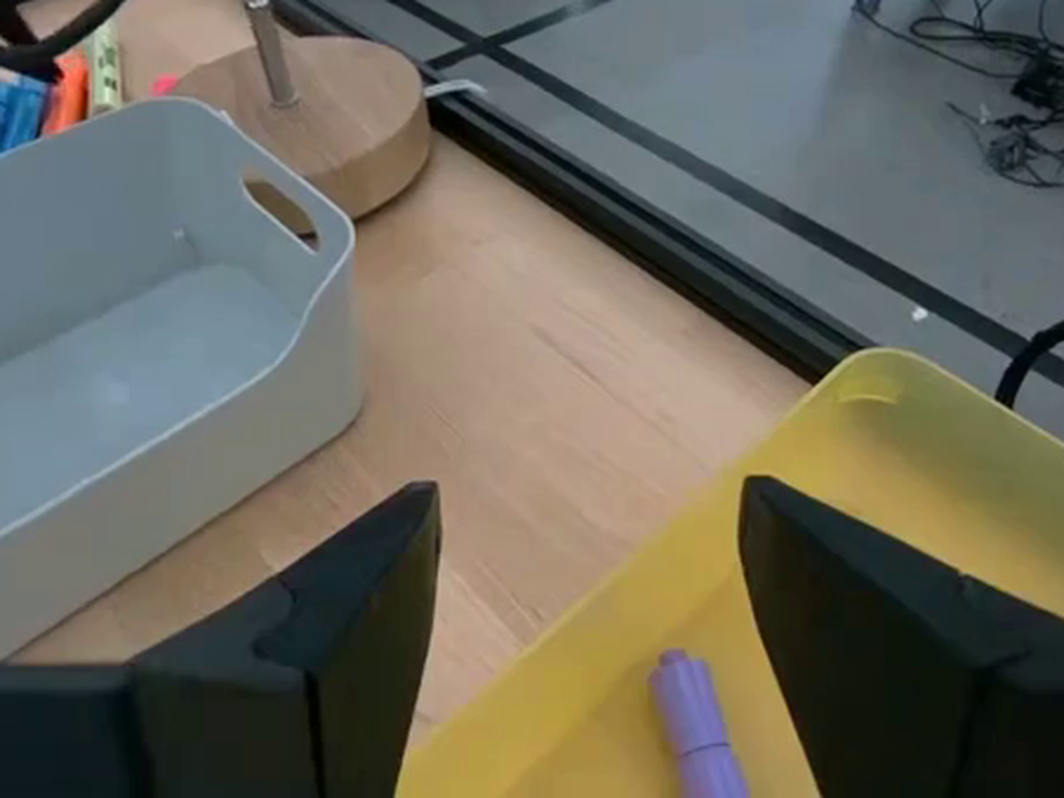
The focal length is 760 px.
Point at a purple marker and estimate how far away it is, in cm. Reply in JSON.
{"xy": [700, 719], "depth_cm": 20.9}
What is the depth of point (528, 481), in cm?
27.6
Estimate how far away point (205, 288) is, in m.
0.335
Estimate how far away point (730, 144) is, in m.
1.899
